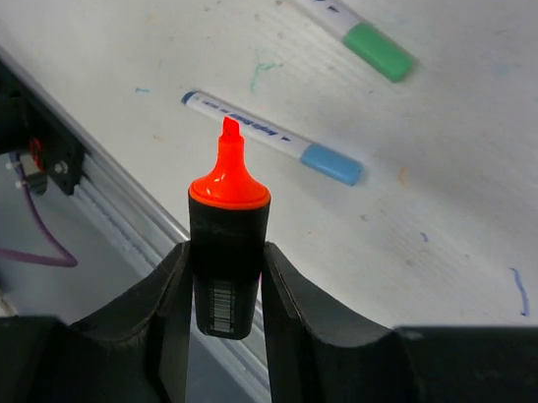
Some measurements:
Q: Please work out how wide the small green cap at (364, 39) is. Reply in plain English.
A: 1.4 cm, roughly.
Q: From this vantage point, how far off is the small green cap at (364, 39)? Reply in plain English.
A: It's about 17.2 cm away.
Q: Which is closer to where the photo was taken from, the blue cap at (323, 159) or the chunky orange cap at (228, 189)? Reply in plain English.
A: Looks like the chunky orange cap.
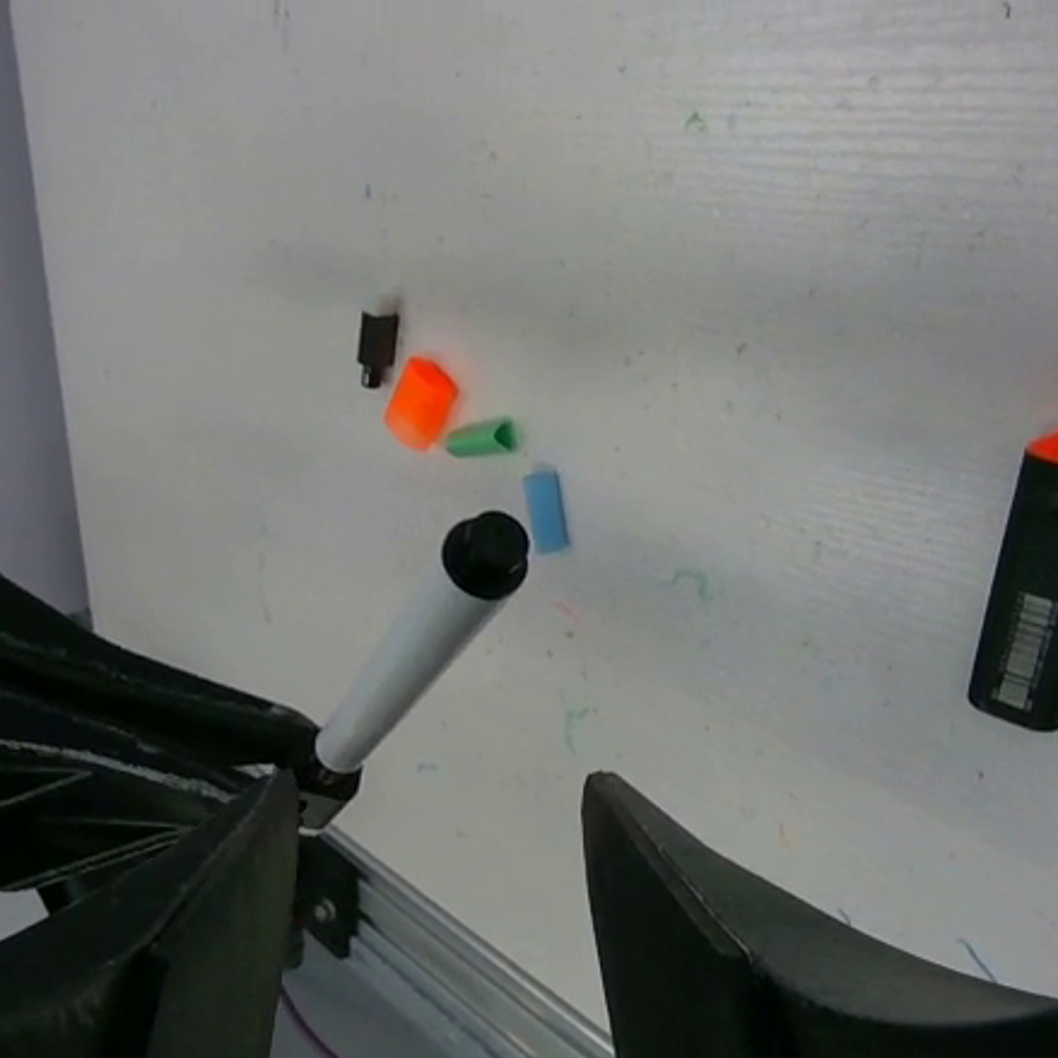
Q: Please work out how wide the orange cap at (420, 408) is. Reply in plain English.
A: 2.4 cm, roughly.
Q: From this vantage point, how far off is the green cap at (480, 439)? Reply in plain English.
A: It's about 37.5 cm away.
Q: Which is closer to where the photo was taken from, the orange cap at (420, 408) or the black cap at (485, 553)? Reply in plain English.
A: Looks like the black cap.
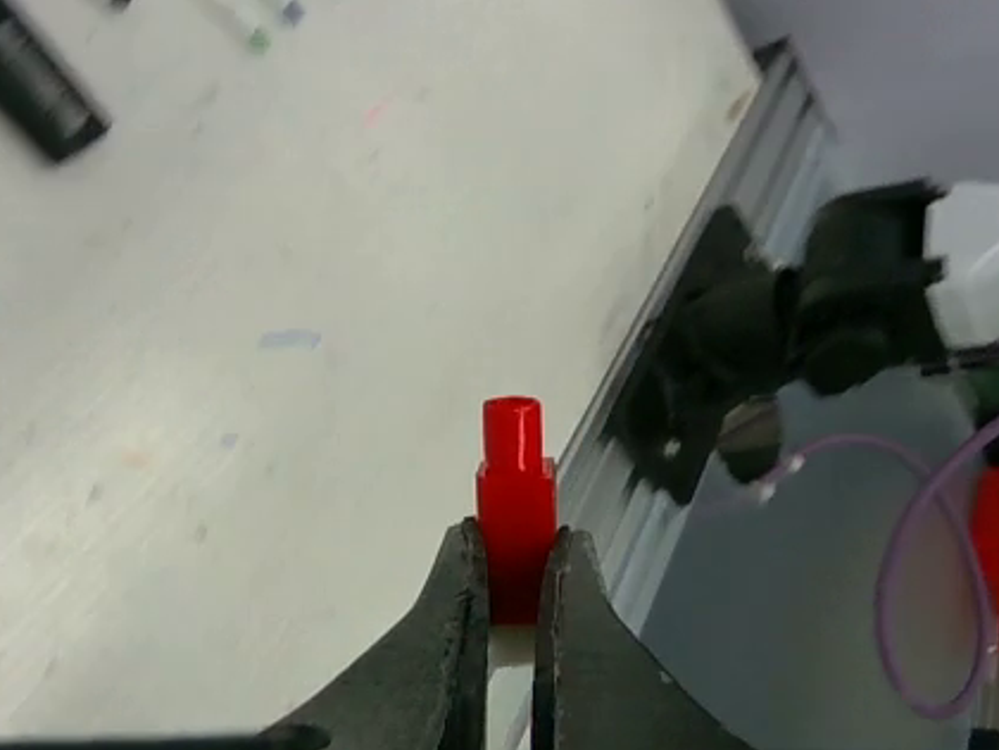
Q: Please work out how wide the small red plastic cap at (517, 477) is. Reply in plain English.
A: 1.1 cm, roughly.
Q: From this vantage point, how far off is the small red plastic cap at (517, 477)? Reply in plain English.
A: It's about 13.9 cm away.
